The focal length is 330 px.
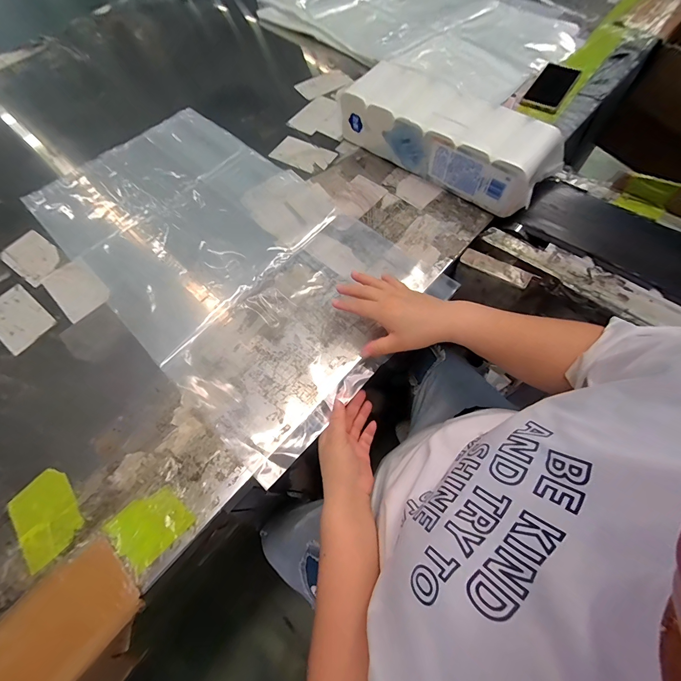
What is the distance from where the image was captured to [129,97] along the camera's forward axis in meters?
0.907

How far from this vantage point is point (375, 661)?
0.239 meters

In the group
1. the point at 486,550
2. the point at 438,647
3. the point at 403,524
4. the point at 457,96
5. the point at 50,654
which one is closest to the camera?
the point at 438,647

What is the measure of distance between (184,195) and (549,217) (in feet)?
2.169

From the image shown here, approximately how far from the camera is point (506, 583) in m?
0.214

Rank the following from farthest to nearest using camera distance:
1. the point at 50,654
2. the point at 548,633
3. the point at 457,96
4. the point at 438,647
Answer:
1. the point at 457,96
2. the point at 50,654
3. the point at 438,647
4. the point at 548,633

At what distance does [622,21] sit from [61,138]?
149.2 centimetres

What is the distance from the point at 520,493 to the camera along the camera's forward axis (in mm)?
253

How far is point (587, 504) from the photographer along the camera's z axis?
216mm

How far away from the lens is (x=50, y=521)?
401 millimetres

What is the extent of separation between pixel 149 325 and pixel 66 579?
0.328m

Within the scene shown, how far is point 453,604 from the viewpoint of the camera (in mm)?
218

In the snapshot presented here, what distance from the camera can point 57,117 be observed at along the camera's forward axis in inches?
34.43

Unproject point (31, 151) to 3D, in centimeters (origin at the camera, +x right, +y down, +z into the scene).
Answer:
(-76.5, -46.8, 81.0)

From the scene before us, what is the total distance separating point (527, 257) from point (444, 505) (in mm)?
432

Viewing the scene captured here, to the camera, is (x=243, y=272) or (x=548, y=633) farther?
(x=243, y=272)

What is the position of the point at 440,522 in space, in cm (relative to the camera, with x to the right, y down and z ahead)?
(8.3, 15.2, 27.3)

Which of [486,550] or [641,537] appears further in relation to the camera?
[486,550]

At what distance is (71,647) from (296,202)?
0.675 metres

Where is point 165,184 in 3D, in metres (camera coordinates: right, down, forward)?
(-0.347, -0.309, 0.647)

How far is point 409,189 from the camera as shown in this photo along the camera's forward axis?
608 mm

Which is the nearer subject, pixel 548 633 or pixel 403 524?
pixel 548 633

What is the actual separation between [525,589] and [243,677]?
1.162 metres
